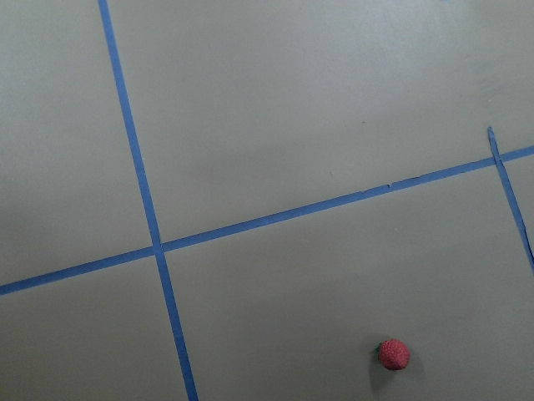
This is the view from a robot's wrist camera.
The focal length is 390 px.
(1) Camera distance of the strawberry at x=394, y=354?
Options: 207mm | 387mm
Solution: 387mm
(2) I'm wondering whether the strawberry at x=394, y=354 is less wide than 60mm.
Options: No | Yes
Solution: Yes
